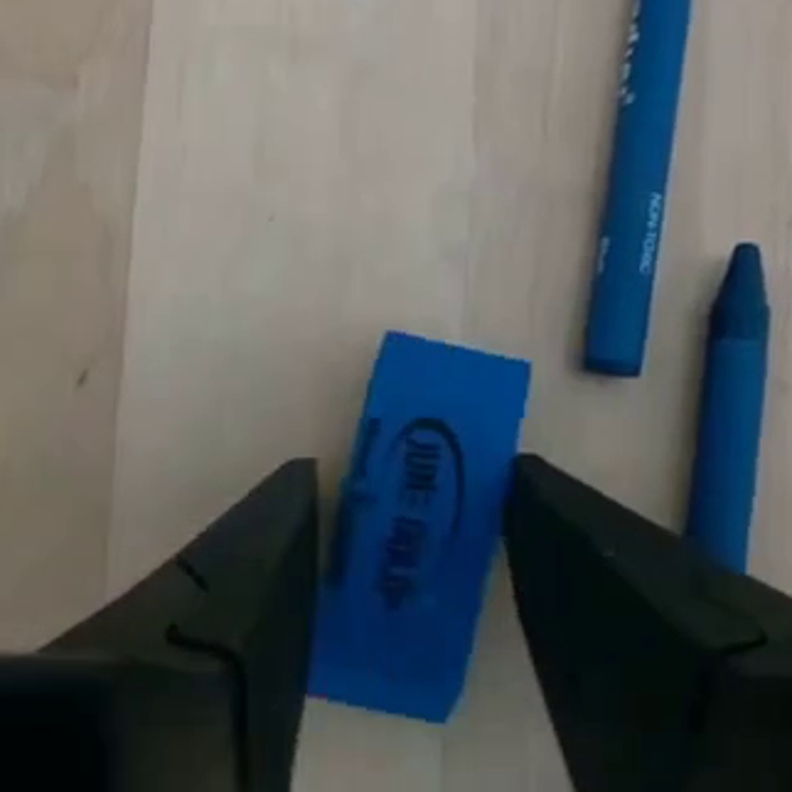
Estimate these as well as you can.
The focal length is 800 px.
The breadth of the flat blue rectangular eraser at (419, 517) is about 1.8 cm.
The overall length of the flat blue rectangular eraser at (419, 517) works out to 4.2 cm.
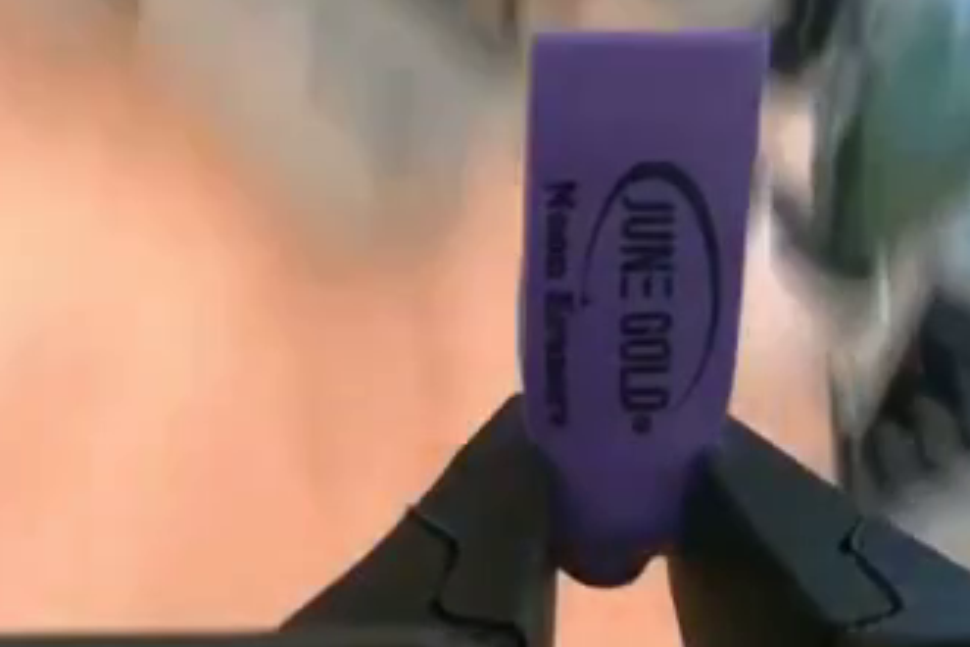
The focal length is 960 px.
The breadth of the purple eraser at (648, 269) is about 1.9 cm.
The overall length of the purple eraser at (648, 269) works out to 5.0 cm.
